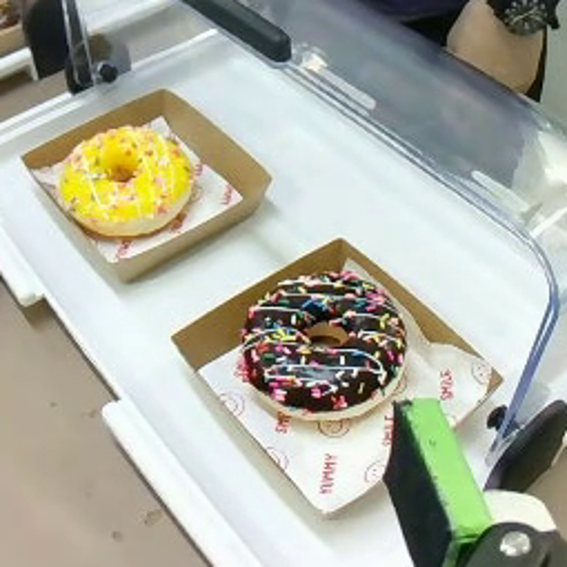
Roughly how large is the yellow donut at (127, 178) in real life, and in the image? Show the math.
True size ≈ 9.4 cm
Edges: (58, 182), (192, 182)
Apparent size = 192 − 58 = 134 px
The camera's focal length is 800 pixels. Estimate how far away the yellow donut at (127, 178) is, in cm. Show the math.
Distance = focal length × true size ÷ apparent size = 800 × 9.4 ÷ 134 = 56.1 cm
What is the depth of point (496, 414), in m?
0.388
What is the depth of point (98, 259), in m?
0.527
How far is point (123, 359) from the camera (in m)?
0.475
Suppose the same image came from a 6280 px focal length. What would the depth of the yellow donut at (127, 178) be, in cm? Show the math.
Distance = focal length × true size ÷ apparent size = 6280 × 9.4 ÷ 134 = 440.5 cm
